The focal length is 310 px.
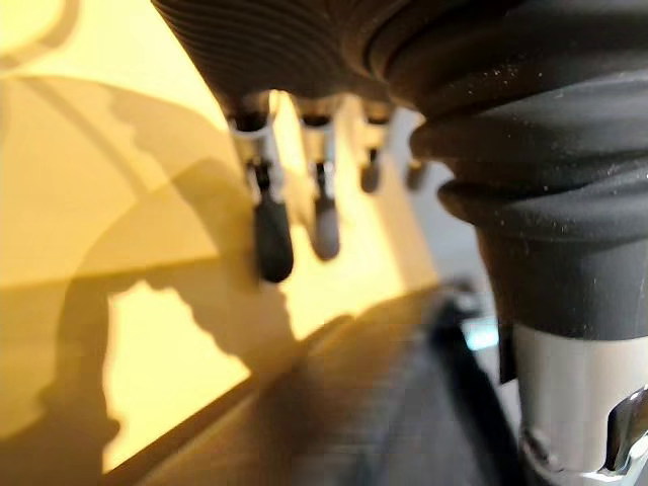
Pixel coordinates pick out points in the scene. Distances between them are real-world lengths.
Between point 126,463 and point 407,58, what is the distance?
17.3 cm

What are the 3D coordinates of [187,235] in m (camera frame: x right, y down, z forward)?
(-0.078, -0.009, 0.163)

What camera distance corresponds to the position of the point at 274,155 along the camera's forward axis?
0.15 m

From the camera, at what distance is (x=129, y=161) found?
14.4 cm

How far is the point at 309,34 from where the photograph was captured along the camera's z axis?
0.224 ft

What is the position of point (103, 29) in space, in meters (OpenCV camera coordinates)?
(-0.106, -0.102, 0.140)

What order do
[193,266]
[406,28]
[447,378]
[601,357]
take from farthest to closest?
[193,266] → [447,378] → [601,357] → [406,28]

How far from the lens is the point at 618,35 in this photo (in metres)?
0.05

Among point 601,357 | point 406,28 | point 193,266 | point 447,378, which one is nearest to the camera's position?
point 406,28

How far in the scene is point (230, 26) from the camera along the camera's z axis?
76 mm

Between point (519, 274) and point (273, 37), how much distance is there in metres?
0.08

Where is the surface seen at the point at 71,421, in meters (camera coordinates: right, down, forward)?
(-0.100, 0.065, 0.115)

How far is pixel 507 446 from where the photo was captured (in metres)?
0.11

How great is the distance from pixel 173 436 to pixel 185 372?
1.11 inches

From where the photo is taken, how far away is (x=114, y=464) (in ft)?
0.40

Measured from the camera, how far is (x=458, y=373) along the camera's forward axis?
11.5 centimetres

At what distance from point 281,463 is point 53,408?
3.71 inches

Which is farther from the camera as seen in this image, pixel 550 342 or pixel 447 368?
pixel 447 368

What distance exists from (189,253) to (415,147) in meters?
0.14

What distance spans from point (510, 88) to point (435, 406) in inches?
3.45

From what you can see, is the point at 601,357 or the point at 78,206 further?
the point at 78,206

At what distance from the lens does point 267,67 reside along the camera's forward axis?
78 mm

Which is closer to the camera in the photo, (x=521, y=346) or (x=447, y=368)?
(x=521, y=346)
